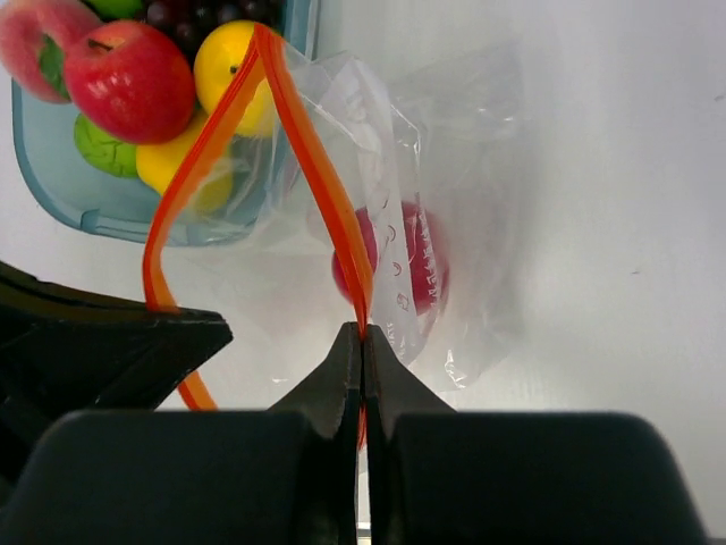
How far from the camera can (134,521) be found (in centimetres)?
3.0

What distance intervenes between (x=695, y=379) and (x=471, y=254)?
0.175 meters

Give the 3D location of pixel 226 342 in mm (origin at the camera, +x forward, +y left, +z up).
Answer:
(226, 72, -33)

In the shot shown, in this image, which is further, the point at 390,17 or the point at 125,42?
the point at 390,17

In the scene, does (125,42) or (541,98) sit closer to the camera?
(125,42)

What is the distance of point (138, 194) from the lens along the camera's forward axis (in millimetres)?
401

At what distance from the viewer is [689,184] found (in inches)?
11.59

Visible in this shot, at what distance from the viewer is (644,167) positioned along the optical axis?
301mm

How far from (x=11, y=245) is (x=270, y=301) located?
1.065ft

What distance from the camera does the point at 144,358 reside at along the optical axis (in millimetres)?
194

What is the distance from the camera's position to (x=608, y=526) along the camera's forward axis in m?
0.029

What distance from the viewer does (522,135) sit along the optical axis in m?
0.322

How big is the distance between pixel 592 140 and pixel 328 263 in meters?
0.219

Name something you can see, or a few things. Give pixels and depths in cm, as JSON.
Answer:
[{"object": "tray apple", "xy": [131, 80], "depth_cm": 28.4}]

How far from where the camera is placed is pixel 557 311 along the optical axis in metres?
0.325

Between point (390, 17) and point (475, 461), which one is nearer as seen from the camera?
point (475, 461)

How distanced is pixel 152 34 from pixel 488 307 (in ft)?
0.995

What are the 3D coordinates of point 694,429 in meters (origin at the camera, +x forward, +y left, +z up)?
(0.305, -0.228, -0.106)
